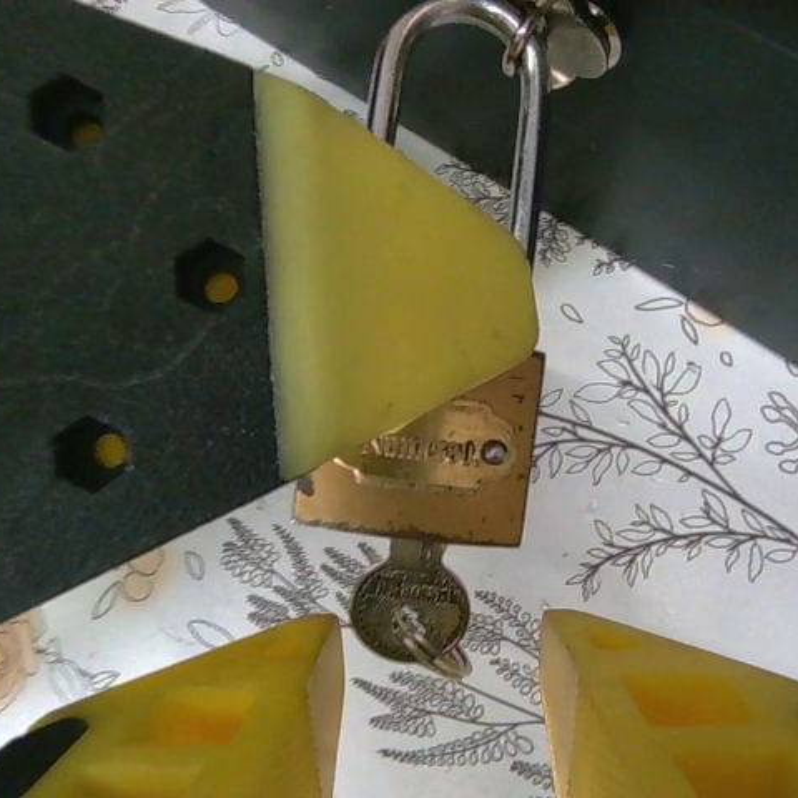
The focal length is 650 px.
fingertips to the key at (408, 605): Left: 0 cm, up: 1 cm, back: 0 cm.
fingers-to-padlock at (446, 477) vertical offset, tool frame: Up: 3 cm.
